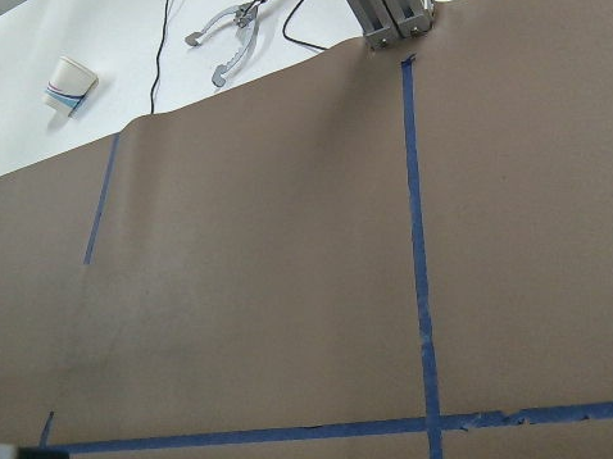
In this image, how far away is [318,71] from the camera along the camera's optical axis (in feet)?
2.108

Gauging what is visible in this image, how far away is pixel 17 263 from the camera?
761 millimetres

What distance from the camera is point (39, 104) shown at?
3.830ft

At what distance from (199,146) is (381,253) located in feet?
0.946

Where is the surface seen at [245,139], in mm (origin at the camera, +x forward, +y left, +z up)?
(651, 67, 99)

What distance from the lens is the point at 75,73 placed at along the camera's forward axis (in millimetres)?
1060

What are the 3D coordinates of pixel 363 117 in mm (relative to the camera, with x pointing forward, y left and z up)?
(579, -56, 110)

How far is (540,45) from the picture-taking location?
20.32 inches

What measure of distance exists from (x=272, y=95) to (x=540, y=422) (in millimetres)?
436

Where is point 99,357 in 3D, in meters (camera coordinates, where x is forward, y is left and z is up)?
(0.608, 0.213, -0.131)

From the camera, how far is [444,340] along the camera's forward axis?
1.435ft

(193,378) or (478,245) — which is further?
(193,378)

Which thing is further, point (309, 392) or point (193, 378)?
point (193, 378)

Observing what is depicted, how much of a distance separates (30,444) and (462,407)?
17.42 inches

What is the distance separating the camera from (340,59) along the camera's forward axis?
0.633 m

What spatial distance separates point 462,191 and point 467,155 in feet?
0.116

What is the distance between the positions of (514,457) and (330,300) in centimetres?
18.8

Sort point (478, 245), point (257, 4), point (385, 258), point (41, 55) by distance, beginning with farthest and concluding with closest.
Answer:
point (41, 55) > point (257, 4) > point (385, 258) > point (478, 245)

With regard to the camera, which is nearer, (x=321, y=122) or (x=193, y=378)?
(x=193, y=378)

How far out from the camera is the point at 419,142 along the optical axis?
20.96 inches

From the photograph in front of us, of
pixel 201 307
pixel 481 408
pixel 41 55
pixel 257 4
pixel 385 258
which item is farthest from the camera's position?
pixel 41 55

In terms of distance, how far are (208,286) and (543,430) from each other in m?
0.326

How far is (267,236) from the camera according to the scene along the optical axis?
57.0 centimetres
